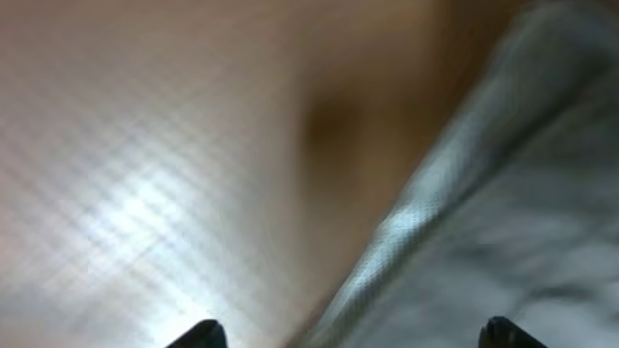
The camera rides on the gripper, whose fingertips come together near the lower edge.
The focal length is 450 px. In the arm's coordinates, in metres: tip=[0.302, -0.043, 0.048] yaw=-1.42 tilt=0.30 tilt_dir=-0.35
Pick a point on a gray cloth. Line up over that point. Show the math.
Gray cloth: pixel (608, 237)
Where the gripper would land: (326, 249)
Offset right in the picture ≈ 0.108 m
Offset up in the picture ≈ 0.001 m
Picture right, in the arm's axes = (cos(yaw), sin(yaw)) = (cos(-1.42), sin(-1.42)) = (0.150, -0.989)
Picture up, in the arm's axes = (-sin(yaw), cos(yaw)) = (0.989, 0.150)
Move = offset right · picture right + offset up · picture up = 0.108 · (0.150, -0.989) + 0.001 · (0.989, 0.150) = (0.017, -0.107) m
New position = tip + move = (0.302, -0.043) + (0.017, -0.107) = (0.319, -0.150) m
Distance to move = √(0.017² + (-0.107)²) = 0.108 m
Already lined up (within 0.02 m)? 0.108 ≥ 0.02, so no
